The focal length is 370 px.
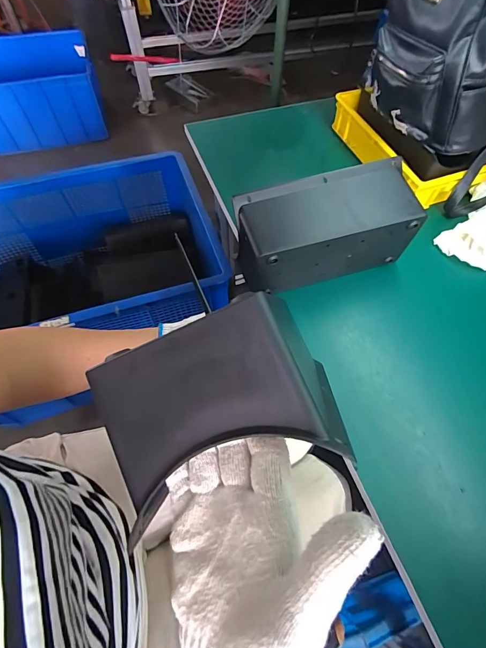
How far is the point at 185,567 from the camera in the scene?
23.0 centimetres

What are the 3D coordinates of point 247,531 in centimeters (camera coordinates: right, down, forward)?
(0.3, 11.3, 21.4)

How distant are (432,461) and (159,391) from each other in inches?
16.39

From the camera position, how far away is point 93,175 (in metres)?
1.16

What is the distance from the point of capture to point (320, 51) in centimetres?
209.9

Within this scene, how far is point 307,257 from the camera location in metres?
0.54

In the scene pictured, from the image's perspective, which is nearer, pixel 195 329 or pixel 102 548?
pixel 195 329

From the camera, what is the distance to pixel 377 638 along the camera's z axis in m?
0.76

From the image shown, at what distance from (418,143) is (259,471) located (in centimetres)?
68.7

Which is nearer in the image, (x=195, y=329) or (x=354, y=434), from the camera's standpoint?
(x=195, y=329)

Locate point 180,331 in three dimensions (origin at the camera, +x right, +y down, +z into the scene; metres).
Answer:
(-0.039, 0.004, 0.239)

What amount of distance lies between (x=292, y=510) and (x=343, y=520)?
0.131 ft

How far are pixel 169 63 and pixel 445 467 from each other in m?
2.25

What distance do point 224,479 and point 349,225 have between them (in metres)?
0.42

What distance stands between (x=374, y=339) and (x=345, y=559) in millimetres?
484

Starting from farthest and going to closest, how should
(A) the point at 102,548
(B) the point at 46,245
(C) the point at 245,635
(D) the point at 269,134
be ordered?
1. (B) the point at 46,245
2. (D) the point at 269,134
3. (A) the point at 102,548
4. (C) the point at 245,635

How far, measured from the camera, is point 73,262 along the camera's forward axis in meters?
1.41

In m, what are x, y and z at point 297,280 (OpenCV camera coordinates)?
(0.093, -0.075, 0.607)

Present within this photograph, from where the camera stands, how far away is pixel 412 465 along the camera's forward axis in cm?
50.2

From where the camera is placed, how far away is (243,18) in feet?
3.62

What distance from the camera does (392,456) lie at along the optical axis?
518 mm

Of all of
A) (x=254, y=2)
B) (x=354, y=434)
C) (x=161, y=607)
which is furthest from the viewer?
(x=254, y=2)

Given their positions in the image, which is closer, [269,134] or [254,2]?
[269,134]
